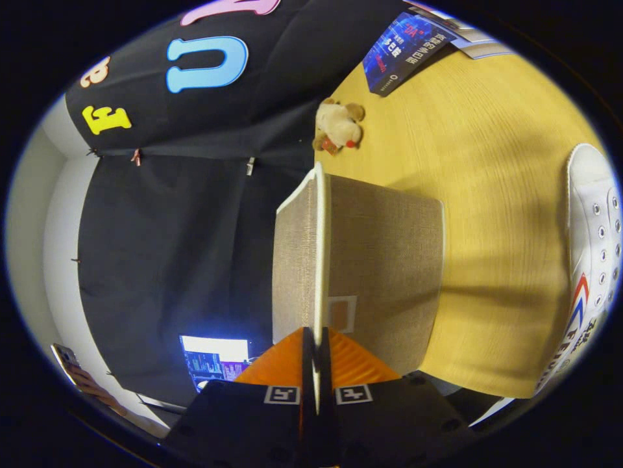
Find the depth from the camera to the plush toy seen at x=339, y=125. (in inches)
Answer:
16.6 inches or so.
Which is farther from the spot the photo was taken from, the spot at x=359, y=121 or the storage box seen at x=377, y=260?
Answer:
The spot at x=359, y=121 is the farther one.
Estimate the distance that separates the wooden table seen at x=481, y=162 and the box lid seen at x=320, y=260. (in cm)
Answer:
About 22.2 centimeters, straight-line.
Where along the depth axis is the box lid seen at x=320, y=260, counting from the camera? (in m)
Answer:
That's 0.137 meters.
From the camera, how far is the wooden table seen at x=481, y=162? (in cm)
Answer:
The depth is 17.3 centimeters.
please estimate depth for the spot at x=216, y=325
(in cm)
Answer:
The spot at x=216, y=325 sits about 88.0 centimeters away.
